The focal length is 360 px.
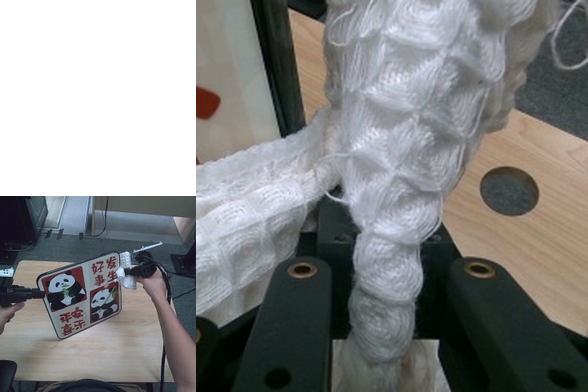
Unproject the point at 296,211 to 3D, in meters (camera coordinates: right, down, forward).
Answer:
(-0.026, 0.004, 0.093)

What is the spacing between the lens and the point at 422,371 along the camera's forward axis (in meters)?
0.088

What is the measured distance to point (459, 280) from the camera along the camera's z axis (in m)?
0.073

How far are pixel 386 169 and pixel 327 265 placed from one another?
0.077 ft

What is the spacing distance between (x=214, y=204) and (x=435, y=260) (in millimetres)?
60

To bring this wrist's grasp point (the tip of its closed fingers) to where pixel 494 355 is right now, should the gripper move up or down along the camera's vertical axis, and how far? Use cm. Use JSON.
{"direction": "down", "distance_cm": 1.8}

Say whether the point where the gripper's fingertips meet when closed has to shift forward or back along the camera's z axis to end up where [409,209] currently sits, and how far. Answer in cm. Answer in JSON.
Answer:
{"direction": "back", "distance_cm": 3.5}

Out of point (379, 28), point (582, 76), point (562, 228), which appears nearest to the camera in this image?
point (379, 28)

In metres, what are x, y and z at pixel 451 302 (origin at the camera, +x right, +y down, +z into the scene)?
(0.012, 0.022, 0.075)

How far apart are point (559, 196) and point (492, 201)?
0.184 ft

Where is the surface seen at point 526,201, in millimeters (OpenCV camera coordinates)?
(115, 5, 328)

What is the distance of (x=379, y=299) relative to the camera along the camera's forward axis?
0.076 m

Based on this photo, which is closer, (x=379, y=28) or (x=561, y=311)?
(x=379, y=28)

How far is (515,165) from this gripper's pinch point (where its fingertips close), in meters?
0.262

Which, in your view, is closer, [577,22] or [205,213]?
[205,213]

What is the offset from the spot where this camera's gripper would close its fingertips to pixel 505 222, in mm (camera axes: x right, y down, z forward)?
(103, 17, 206)

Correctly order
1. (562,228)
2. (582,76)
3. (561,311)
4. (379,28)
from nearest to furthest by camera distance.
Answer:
(379,28)
(561,311)
(562,228)
(582,76)

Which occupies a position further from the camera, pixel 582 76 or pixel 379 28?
pixel 582 76

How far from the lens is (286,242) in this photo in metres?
0.095

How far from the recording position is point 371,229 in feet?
0.251

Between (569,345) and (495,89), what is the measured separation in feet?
0.166

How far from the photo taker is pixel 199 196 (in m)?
0.094

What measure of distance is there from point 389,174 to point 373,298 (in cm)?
2.7

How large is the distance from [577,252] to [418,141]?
278 mm

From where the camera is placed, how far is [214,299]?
85mm

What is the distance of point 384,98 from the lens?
0.238 feet

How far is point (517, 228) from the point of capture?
31.7cm
